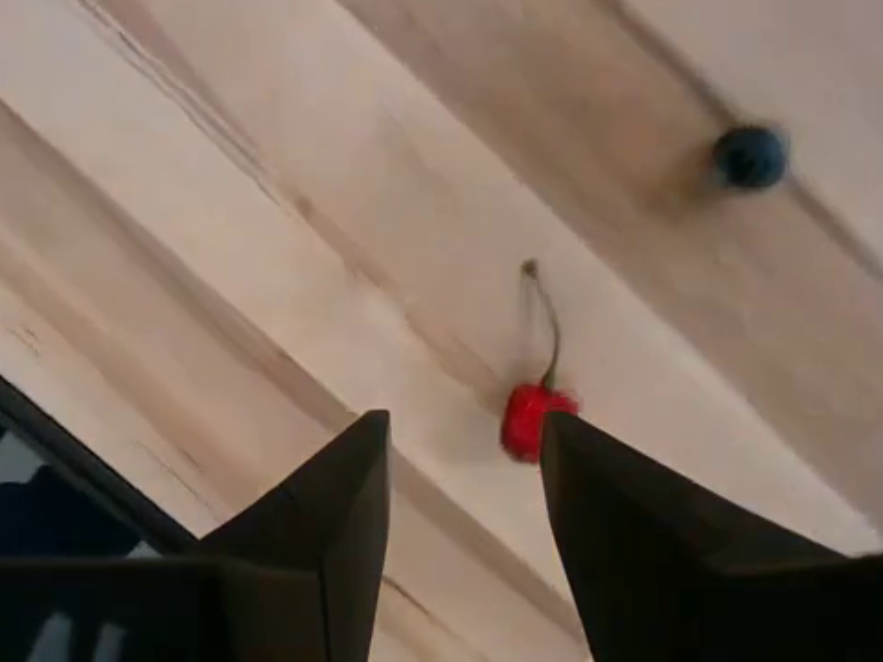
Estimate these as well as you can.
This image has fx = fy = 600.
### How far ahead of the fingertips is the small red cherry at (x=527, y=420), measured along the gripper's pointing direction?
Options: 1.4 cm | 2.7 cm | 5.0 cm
5.0 cm

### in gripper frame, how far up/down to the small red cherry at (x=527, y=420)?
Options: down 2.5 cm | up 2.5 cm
down 2.5 cm

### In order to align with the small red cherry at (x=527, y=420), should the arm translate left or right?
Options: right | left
right

